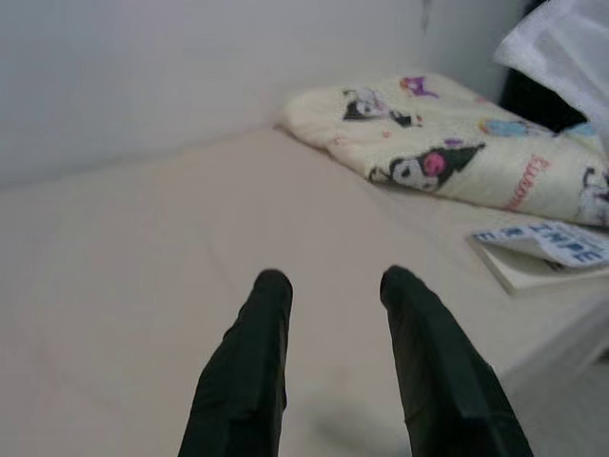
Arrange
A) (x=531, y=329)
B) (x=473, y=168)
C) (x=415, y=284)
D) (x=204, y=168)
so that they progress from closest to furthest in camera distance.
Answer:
1. (x=415, y=284)
2. (x=531, y=329)
3. (x=473, y=168)
4. (x=204, y=168)

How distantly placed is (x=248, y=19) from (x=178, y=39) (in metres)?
0.175

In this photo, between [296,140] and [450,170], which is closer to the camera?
[450,170]

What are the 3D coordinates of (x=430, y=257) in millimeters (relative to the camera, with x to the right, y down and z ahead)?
(211, 56, 677)

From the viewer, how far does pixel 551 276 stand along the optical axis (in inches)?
24.55

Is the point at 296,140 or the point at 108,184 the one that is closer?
the point at 108,184

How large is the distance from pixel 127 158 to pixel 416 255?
721 millimetres

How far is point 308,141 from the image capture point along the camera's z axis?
0.998m

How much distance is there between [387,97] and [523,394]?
846 mm

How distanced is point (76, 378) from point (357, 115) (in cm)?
83.9

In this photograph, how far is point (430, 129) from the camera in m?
0.975

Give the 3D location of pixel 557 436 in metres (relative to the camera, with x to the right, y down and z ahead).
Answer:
(0.547, 0.467, 0.856)

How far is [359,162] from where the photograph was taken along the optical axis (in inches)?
34.56

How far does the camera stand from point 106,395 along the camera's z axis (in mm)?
473

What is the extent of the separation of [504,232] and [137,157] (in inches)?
33.11

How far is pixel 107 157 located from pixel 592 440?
127.3cm

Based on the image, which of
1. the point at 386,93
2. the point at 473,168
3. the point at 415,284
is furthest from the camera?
the point at 386,93

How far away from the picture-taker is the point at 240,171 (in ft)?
2.952

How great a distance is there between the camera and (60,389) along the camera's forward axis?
1.569 ft

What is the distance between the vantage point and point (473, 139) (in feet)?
3.079

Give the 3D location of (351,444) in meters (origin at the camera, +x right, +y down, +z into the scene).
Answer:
(0.047, 0.244, 0.431)

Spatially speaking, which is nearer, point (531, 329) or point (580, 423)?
point (531, 329)

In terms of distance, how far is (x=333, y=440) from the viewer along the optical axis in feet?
1.423
